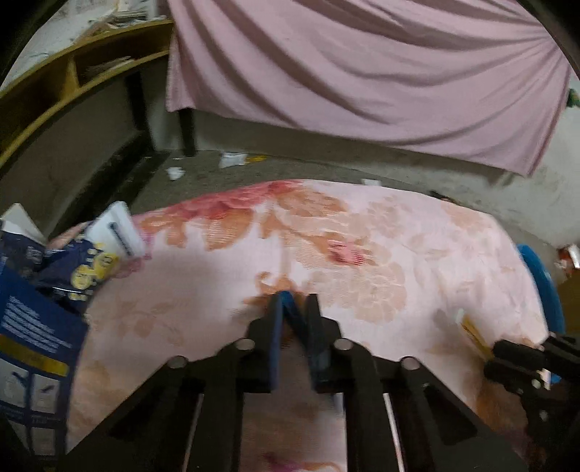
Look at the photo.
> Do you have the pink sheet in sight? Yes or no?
Yes.
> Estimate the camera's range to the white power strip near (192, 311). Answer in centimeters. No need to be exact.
White power strip not found.
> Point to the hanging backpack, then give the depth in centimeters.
No hanging backpack in view.
